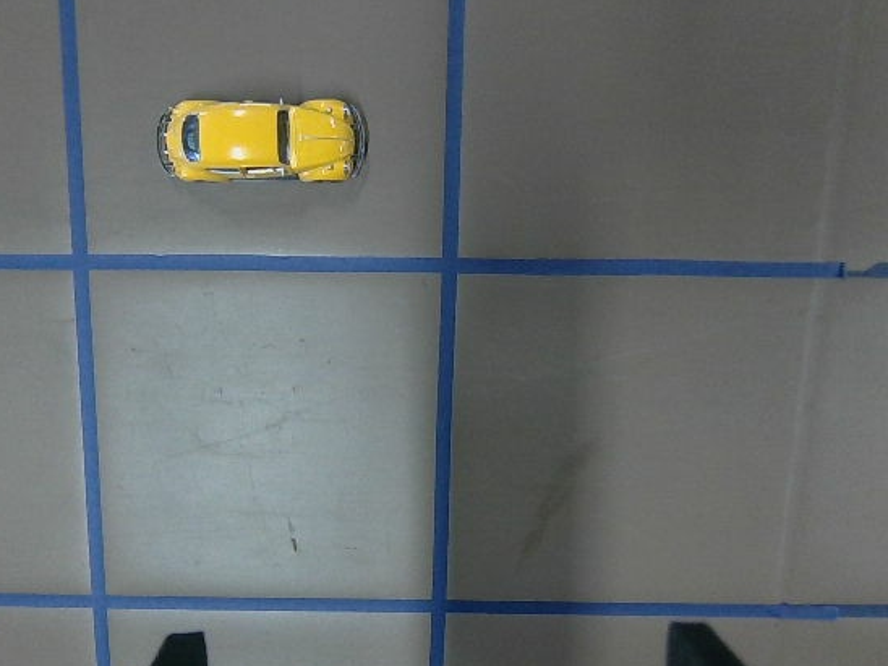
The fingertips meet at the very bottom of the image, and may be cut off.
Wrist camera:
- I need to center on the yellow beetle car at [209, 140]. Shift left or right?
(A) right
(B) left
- B
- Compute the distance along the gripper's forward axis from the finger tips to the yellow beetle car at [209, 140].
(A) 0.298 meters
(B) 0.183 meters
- A
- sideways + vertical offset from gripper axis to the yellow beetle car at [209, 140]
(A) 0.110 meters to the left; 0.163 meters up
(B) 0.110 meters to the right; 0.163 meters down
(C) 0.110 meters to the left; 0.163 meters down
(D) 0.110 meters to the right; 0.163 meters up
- A
